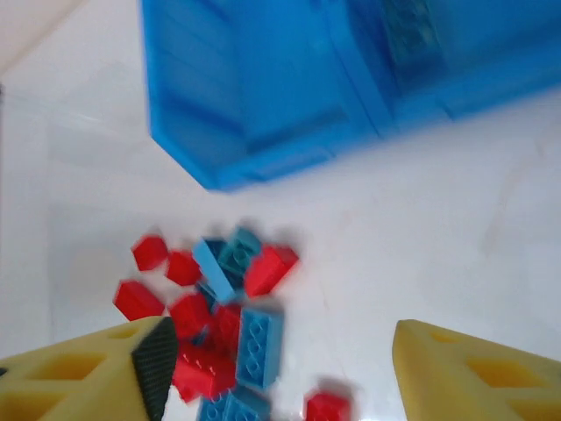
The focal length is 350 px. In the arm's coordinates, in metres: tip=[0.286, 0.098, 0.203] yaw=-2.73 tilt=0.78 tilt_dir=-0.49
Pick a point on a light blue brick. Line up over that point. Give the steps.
Light blue brick: pixel (226, 284)
Going straight down, the gripper lands at: (415, 281)
Error right in the picture: about -0.157 m
Error up in the picture: about -0.008 m
Picture right, in the arm's axes = (cos(yaw), sin(yaw)) = (cos(-2.73), sin(-2.73)) = (-0.916, -0.400)
Picture up, in the arm's axes = (-sin(yaw), cos(yaw)) = (0.400, -0.916)
Move = error right * picture right + error up * picture up = -0.157 * (-0.916, -0.400) + (-0.008) * (0.400, -0.916) = (0.141, 0.070) m
Target = tip + move = (0.286, 0.098) + (0.141, 0.070) = (0.427, 0.168) m
Distance to move = sqrt(0.141^2 + 0.070^2) = 0.157 m
Already lined up (within 0.02 m)? 0.157 >= 0.02, so no
